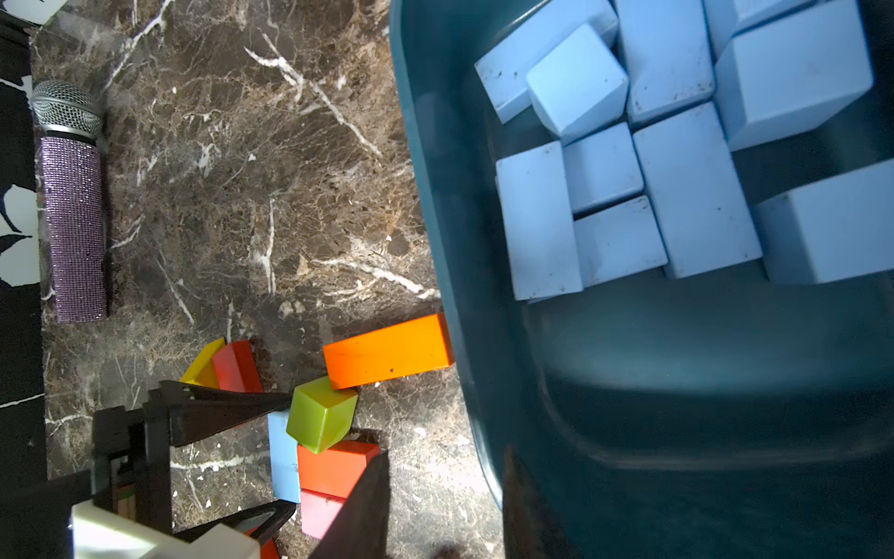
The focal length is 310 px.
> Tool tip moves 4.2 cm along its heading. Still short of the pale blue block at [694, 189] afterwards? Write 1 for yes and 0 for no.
1
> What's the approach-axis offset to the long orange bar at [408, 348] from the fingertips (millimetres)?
87
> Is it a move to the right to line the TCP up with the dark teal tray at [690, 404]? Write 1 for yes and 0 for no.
1
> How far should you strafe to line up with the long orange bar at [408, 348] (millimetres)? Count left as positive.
22
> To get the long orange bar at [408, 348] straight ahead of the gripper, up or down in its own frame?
down
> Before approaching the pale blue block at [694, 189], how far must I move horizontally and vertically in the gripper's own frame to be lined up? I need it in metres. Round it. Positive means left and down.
(-0.10, -0.06)
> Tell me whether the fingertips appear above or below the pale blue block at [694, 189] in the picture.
below
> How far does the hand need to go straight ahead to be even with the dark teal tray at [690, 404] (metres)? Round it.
0.04
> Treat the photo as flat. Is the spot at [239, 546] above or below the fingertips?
below
